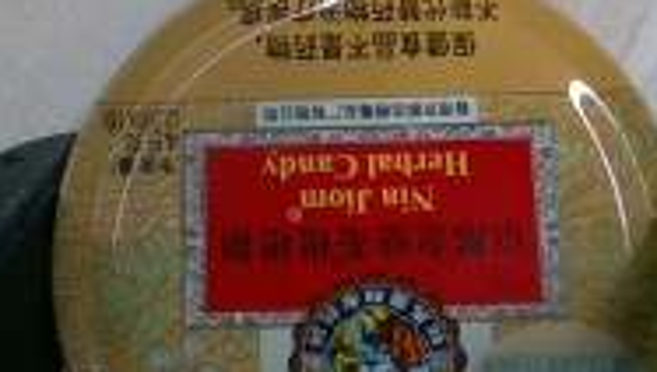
**How far away does pixel (x=310, y=338) sit from the point where this was shot? Use cm.**
7.1 cm

**What distance is the round gold candy tin near (x=374, y=254) from the camera at? Use cm.**
7.3 cm

**what is distance of pixel (x=525, y=236) to the camera
Use cm.**
7.4 cm

**Could you tell me how far apart the round gold candy tin near (x=374, y=254) and pixel (x=525, y=236) really are? Use cm.**
1.5 cm

**distance from camera to pixel (x=641, y=359)? Use cm.**
7.4 cm

**How far is pixel (x=634, y=236) from where the picture was taken? Use cm.**
7.5 cm

**Quick sanity check: pixel (x=349, y=166) more than 12 cm out from the camera?**
no

